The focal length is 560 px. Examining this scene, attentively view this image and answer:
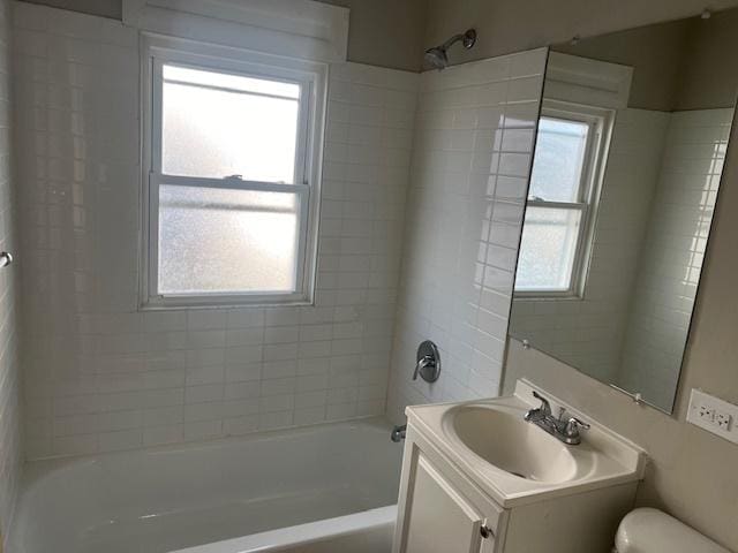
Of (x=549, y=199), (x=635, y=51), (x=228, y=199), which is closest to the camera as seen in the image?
(x=635, y=51)

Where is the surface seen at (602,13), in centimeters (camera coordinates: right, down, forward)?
(73, -83, 177)

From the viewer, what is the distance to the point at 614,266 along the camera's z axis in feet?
5.71

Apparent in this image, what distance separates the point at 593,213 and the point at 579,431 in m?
0.70

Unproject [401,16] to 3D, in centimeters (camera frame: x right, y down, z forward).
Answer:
(15, -121, 262)

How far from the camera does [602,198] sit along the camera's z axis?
5.90ft

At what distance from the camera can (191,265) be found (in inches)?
99.9

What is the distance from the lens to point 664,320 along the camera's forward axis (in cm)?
156

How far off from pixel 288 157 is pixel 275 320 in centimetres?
78

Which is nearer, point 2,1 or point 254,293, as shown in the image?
point 2,1

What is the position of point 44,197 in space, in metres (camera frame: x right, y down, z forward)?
(-1.25, -0.30, 2.16)

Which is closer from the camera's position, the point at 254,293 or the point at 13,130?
the point at 13,130

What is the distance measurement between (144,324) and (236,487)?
0.92 metres

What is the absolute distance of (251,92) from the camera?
8.18ft

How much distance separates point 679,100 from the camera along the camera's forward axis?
1.54m

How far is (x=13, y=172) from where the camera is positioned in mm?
2066

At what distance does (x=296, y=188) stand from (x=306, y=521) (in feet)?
5.16

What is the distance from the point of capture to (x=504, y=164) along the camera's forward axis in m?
2.17

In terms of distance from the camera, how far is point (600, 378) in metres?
1.72

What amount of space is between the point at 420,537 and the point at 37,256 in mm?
1768

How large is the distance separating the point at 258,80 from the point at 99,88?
2.14 ft

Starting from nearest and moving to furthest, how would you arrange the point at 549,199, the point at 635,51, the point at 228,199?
the point at 635,51
the point at 549,199
the point at 228,199

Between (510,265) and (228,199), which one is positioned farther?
(228,199)
